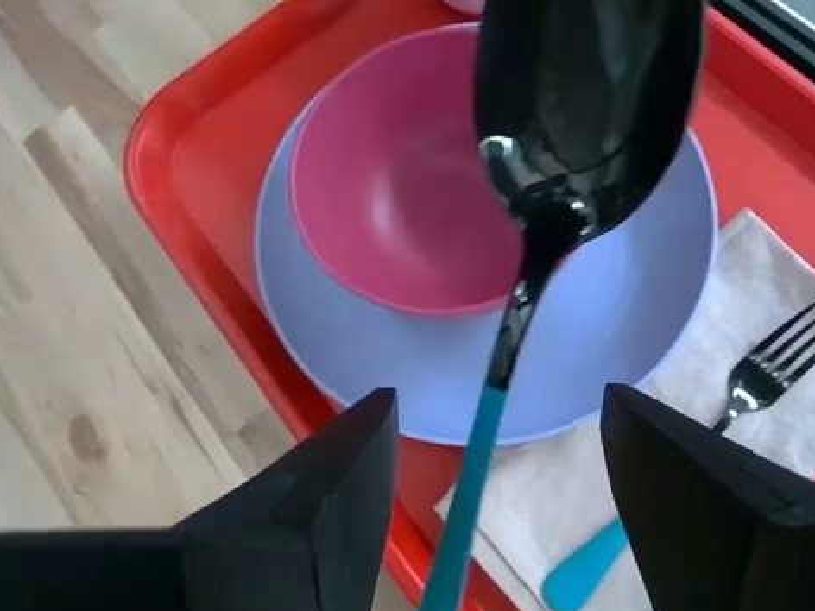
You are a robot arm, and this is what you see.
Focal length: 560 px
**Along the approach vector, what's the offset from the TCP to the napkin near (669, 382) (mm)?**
174 mm.

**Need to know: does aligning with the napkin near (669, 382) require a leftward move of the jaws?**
No.

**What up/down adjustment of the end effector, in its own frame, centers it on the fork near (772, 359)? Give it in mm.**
71 mm down.

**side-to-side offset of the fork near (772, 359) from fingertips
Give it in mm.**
162 mm to the right.

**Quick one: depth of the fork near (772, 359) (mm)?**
295 mm.

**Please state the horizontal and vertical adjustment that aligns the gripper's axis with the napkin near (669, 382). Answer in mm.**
110 mm to the right, 85 mm down.

